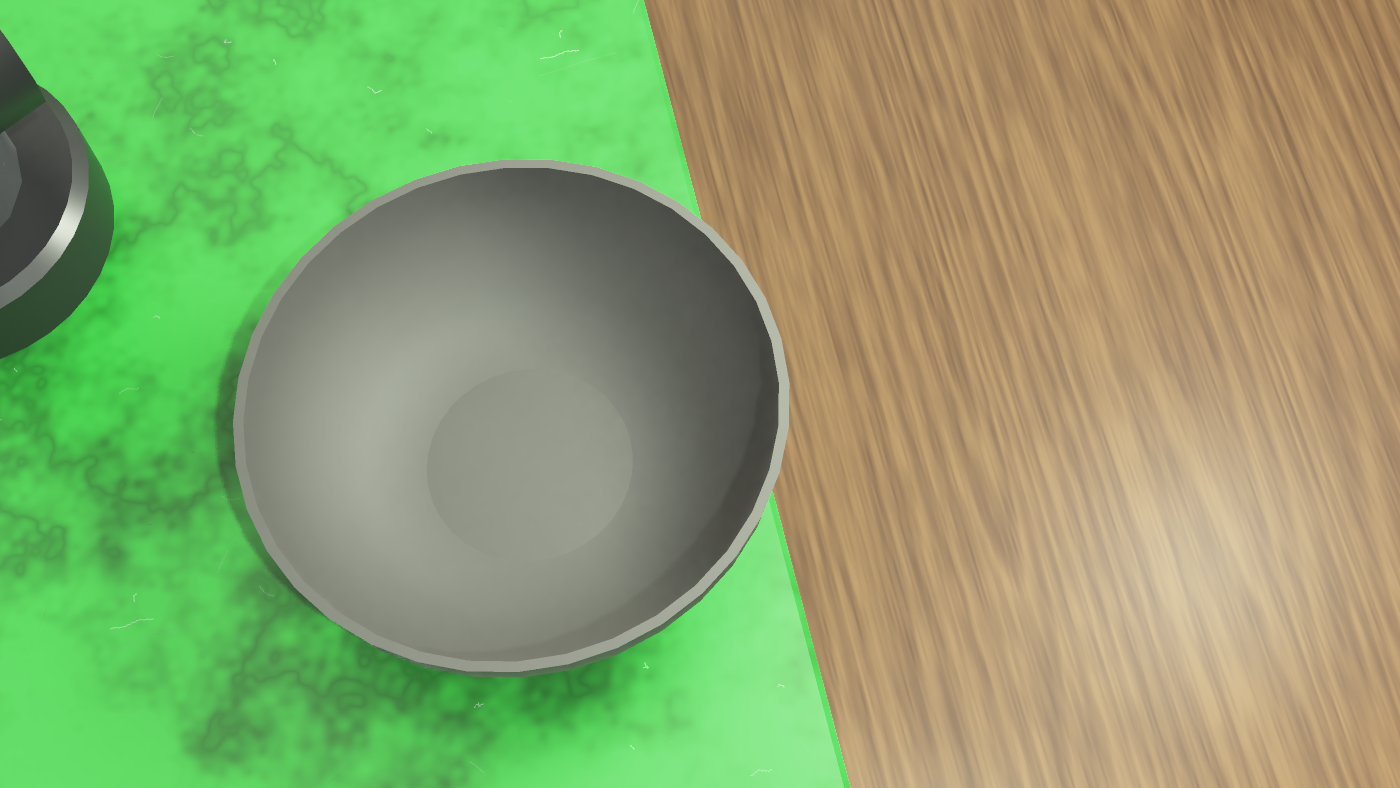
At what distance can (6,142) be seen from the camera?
646mm

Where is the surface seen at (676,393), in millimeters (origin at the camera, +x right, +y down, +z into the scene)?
(-7, 0, 644)

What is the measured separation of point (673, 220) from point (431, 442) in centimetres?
10.3

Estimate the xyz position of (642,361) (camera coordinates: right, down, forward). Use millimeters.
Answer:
(-18, -10, 651)

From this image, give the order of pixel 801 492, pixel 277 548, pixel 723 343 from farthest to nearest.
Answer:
pixel 801 492, pixel 723 343, pixel 277 548

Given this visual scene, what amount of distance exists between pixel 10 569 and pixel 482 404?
0.501 feet

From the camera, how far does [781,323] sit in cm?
162.6

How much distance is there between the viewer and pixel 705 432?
63.5 cm

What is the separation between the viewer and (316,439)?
24.83 inches

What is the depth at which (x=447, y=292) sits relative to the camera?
0.653 meters

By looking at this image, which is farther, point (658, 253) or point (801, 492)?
point (801, 492)

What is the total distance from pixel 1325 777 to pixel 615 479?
0.982 metres

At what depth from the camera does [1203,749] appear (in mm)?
1479

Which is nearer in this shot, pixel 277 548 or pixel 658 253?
pixel 277 548

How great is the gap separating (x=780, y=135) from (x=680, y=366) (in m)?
1.071

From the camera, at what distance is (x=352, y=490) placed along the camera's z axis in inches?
24.90

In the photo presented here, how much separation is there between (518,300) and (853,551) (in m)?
0.919

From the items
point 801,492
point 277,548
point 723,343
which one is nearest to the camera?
point 277,548

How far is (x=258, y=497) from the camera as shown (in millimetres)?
593

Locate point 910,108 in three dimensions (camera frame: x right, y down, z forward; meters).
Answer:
(0.172, -0.233, 1.699)

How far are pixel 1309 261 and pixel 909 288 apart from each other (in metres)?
0.313

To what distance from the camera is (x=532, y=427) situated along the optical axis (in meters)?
0.647

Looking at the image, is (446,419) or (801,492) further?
(801,492)
